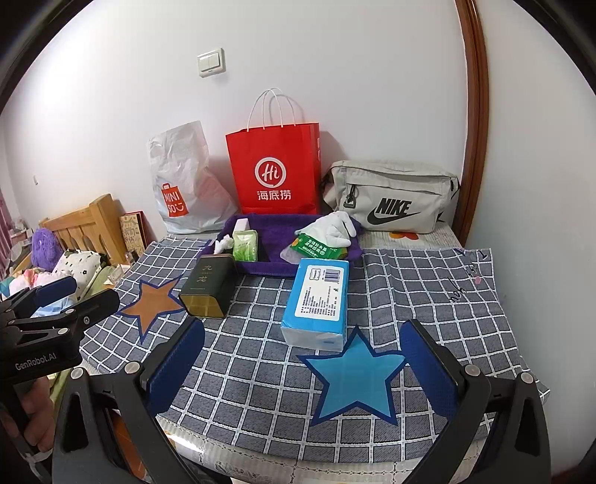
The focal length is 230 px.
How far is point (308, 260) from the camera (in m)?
0.42
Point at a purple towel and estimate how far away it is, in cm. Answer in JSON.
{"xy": [276, 231], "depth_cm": 61.7}
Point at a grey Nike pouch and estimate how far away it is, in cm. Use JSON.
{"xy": [386, 195], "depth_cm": 53.6}
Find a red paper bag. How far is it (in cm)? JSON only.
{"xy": [276, 162], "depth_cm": 54.7}
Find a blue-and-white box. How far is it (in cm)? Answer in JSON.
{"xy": [315, 315], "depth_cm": 31.8}
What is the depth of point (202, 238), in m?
0.62
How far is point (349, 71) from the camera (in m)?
0.48
